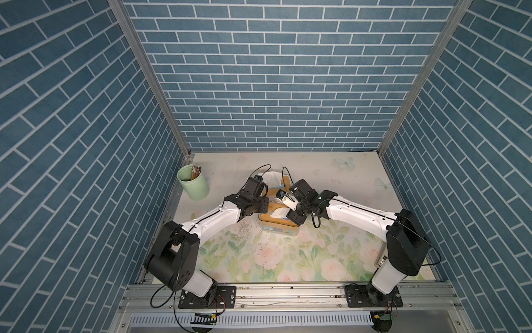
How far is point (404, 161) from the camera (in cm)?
105.5
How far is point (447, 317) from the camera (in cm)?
72.1
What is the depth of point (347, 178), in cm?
112.0
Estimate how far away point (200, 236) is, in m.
0.470
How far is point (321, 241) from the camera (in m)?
0.891
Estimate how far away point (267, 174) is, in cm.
95.1
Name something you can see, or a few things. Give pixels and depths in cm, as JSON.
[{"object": "aluminium base rail", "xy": [328, 296], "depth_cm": 76.8}, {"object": "green pen cup", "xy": [197, 188], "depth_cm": 92.6}, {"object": "pens in cup", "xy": [195, 170], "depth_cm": 90.6}]
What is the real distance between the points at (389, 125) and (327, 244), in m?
0.741
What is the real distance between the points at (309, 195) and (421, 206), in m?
0.618
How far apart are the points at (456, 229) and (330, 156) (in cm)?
66.4
